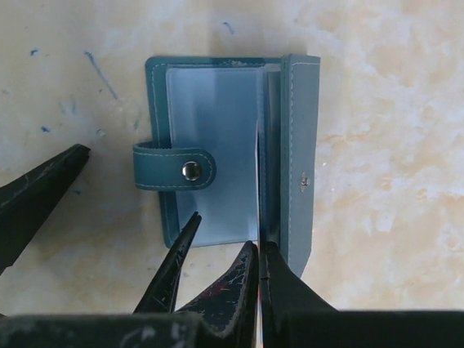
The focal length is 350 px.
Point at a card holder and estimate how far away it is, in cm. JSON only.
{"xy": [229, 104], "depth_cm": 18.0}
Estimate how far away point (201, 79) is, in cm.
17.6
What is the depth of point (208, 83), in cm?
17.7
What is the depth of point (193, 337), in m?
0.033
